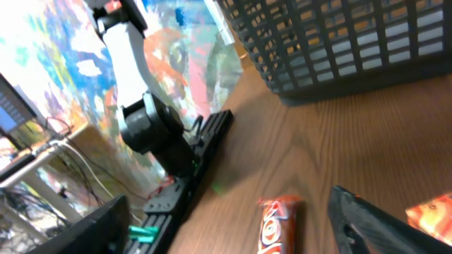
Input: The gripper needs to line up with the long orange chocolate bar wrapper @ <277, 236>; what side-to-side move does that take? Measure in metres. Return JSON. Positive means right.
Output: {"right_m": 0.056}
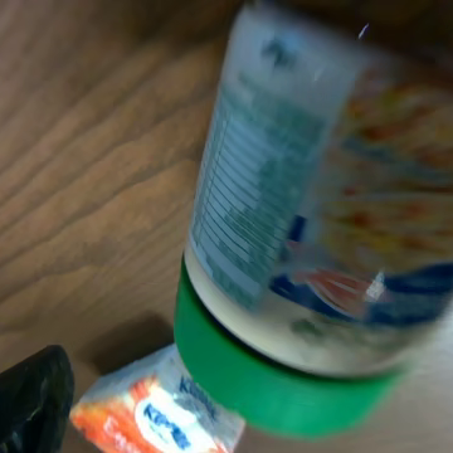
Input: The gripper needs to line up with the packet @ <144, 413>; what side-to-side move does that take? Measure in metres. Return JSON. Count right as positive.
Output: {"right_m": -0.057}
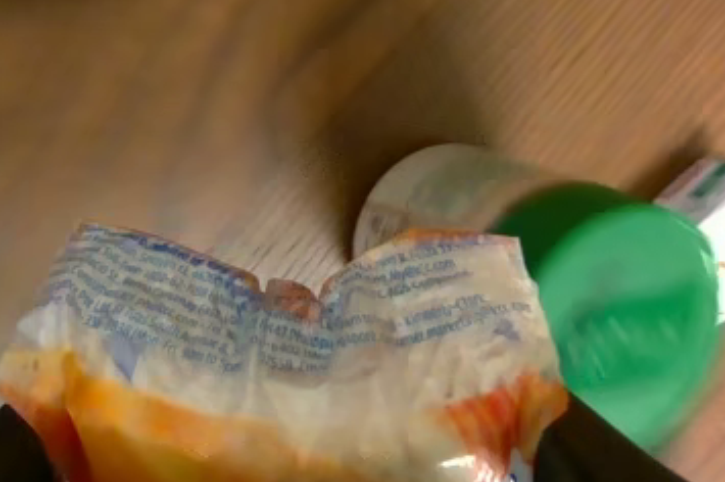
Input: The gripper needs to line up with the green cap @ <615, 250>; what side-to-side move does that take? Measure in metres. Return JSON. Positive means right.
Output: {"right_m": 0.080}
